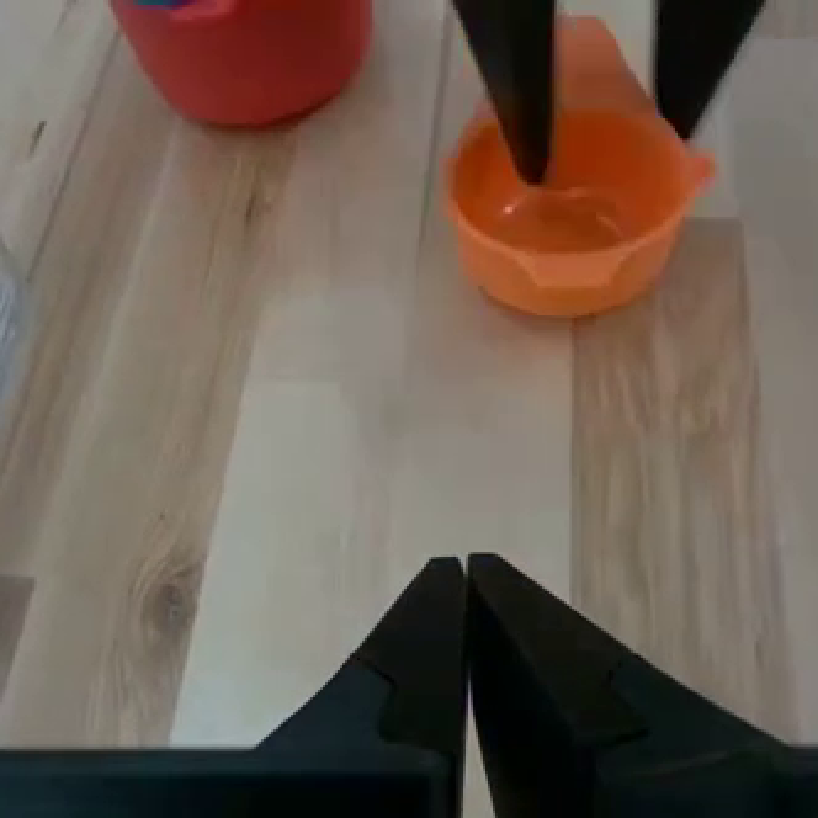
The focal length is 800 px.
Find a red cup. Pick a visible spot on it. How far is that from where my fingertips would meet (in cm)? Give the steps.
Where the fingertips would meet: pixel (461, 592), depth ≈ 11.0 cm
Red cup: pixel (250, 60), depth ≈ 22.8 cm
Ahead = object depth - fingertip depth = 22.8 - 11.0 = 11.8 cm
Right of the fingertips ≈ -4.9 cm
Down from the fingertips ≈ -13.2 cm
Straight-line distance = sqrt(ahead^2 + right^2 + down^2) = sqrt(11.8^2 + (-4.9)^2 + (-13.2)^2) = 18.4 cm
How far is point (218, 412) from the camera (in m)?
0.211
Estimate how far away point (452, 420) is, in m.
0.202
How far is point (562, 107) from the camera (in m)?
0.206
